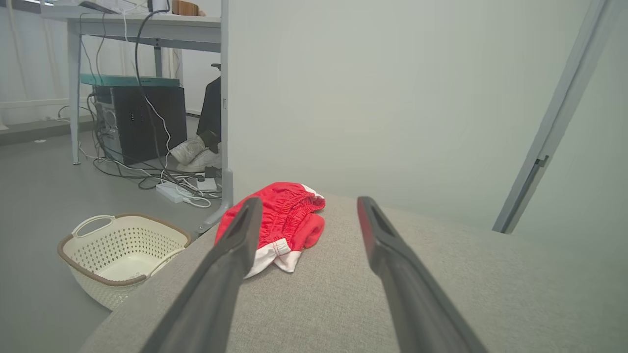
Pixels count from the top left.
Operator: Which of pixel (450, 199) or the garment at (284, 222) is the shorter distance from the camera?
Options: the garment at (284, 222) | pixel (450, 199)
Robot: the garment at (284, 222)
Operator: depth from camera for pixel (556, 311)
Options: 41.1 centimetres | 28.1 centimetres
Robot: 28.1 centimetres
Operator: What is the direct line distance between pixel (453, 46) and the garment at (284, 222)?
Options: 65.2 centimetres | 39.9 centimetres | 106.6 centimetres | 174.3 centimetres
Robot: 65.2 centimetres
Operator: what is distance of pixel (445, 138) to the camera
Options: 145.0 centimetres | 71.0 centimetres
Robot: 71.0 centimetres
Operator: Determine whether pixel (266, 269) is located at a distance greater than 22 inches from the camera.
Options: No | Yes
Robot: No
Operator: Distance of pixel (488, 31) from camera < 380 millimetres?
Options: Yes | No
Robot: No
